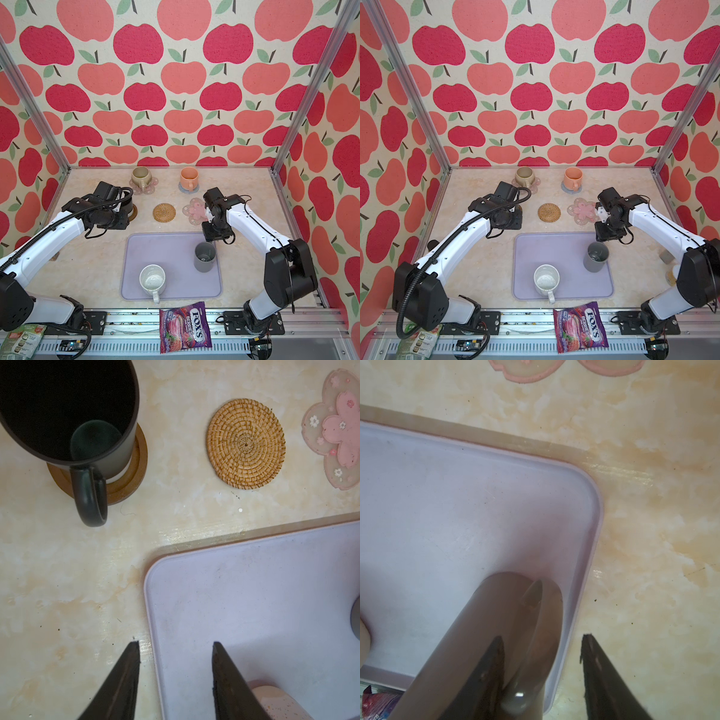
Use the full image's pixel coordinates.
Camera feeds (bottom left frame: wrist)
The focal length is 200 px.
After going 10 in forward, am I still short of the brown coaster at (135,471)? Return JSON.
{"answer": false}
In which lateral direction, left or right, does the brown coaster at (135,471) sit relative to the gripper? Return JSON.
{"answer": "left"}
